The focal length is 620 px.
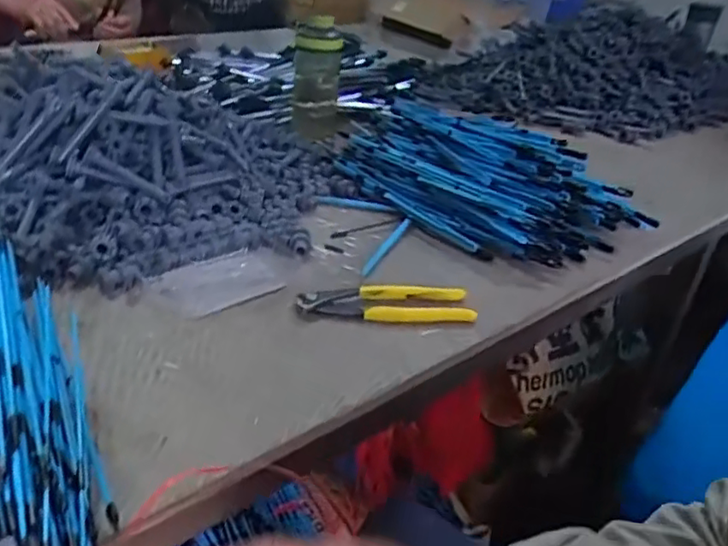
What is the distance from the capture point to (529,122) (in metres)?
1.126

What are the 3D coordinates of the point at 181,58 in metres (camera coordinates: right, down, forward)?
(-0.302, -0.355, 1.001)

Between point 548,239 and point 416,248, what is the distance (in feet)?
0.472

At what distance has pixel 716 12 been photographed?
4.997ft

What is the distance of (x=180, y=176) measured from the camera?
0.635 meters

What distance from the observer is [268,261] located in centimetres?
63.3

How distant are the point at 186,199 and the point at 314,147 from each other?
0.262m

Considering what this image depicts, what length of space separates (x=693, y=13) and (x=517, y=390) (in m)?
1.116

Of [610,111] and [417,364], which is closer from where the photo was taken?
[417,364]

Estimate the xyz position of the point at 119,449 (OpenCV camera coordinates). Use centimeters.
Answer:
(-16.6, 12.0, 40.8)

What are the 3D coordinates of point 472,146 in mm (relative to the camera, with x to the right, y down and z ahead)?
(130, -152, 756)

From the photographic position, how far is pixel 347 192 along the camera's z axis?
77.1cm

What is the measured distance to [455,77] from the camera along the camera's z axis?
47.10 inches

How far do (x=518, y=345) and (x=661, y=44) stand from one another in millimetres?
1028

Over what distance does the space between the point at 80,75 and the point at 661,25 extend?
126.1 centimetres

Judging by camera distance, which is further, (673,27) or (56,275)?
(673,27)

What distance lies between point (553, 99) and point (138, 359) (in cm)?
93.6

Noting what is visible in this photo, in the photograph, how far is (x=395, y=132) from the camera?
2.728 feet

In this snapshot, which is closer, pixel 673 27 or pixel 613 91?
pixel 613 91

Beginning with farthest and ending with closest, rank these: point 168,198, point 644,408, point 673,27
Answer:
point 673,27, point 644,408, point 168,198

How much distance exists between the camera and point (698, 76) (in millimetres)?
1325

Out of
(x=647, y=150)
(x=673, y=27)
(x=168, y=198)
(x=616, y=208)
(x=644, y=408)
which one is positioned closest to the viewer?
(x=168, y=198)

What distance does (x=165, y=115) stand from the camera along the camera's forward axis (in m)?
0.670
